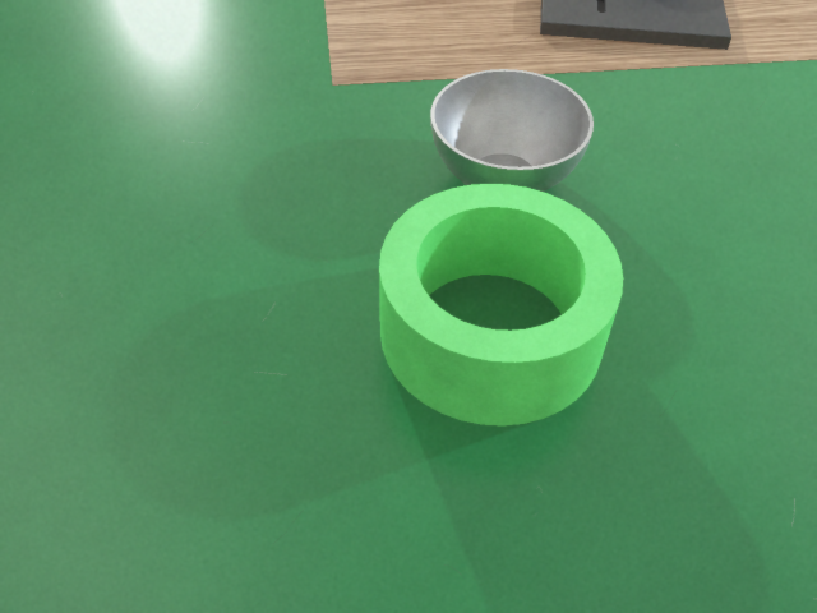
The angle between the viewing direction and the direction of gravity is 40 degrees.
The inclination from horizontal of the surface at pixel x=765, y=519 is 0 degrees.
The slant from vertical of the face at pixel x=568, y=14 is 90 degrees.
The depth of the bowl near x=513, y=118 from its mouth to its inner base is 41 millimetres.
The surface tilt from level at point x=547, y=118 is 61 degrees.
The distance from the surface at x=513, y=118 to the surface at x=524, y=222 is 115 millimetres.
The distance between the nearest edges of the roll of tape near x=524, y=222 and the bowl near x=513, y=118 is 17 millimetres.
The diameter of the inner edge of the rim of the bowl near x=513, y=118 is 84 millimetres.
